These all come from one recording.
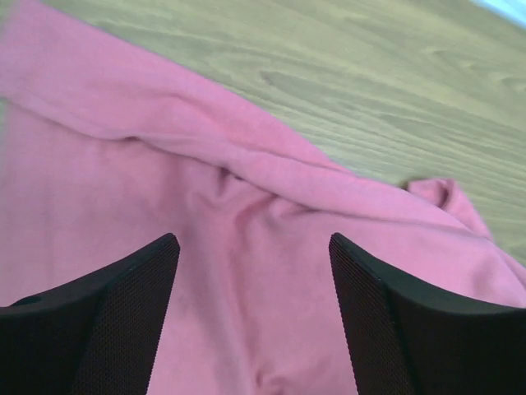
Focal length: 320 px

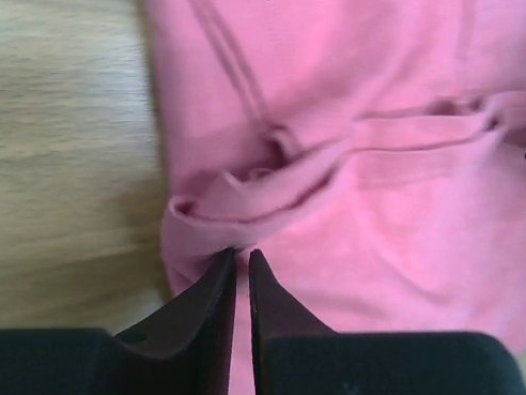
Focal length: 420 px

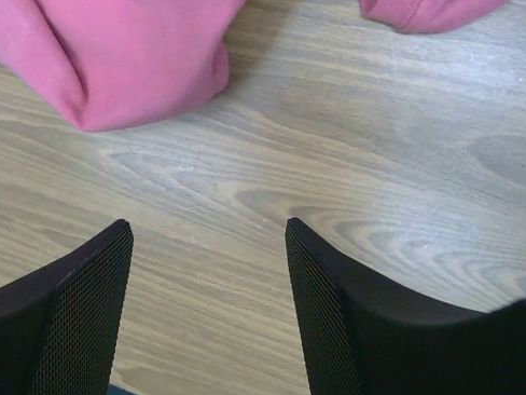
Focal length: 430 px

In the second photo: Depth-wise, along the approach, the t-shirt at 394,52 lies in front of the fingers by 9.4 centimetres.
